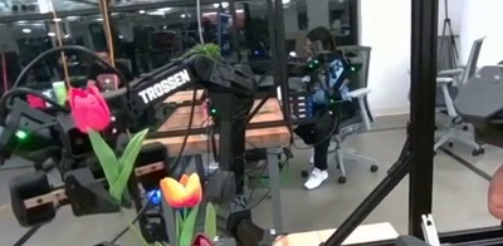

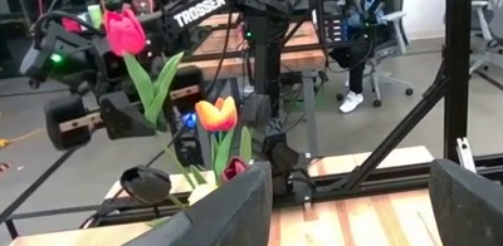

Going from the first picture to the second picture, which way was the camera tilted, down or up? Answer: down
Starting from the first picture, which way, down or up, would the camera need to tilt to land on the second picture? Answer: down
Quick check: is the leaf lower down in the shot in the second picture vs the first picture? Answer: no
